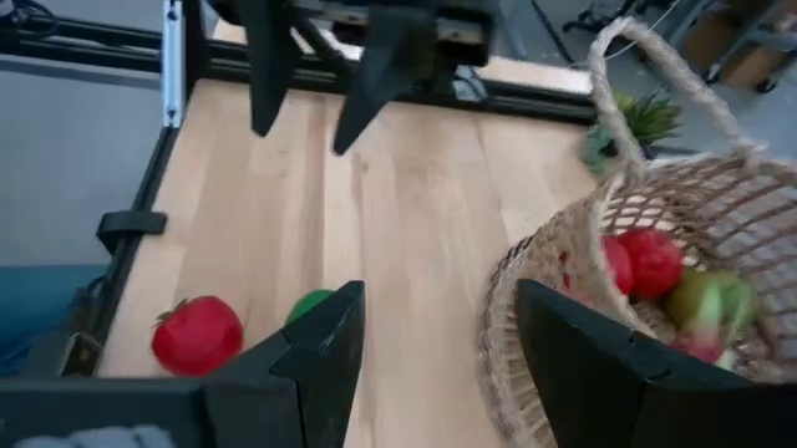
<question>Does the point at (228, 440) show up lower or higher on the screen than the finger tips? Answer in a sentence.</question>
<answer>The point at (228, 440) is lower in the picture.</answer>
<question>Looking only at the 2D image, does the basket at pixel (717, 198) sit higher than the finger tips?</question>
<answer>Yes.</answer>
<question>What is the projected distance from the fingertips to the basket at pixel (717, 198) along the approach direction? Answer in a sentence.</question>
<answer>Looking down the gripper's axis, the fingertips are behind the basket at pixel (717, 198) by 296 millimetres.</answer>
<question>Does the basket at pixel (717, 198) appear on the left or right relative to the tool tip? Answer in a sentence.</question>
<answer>The basket at pixel (717, 198) is positioned to the gripper's right.</answer>
